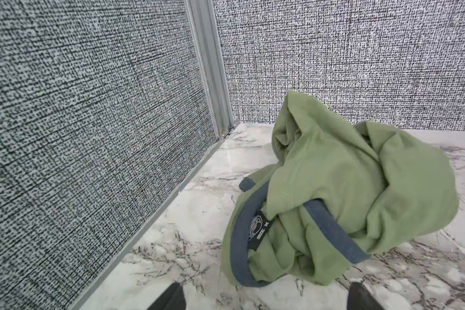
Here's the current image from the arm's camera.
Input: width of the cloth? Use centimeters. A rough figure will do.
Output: 20
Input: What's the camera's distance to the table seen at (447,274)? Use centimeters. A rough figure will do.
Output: 21
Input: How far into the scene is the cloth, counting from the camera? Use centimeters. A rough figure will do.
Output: 18
